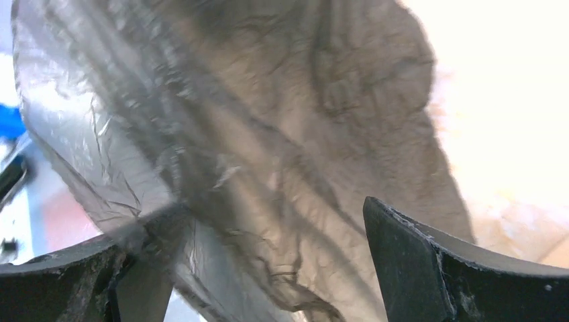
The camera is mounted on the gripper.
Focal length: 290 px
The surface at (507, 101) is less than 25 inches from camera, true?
Yes
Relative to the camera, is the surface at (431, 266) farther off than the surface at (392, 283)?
No
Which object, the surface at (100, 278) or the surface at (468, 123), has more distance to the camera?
The surface at (468, 123)
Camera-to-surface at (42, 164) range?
About 25.3 inches
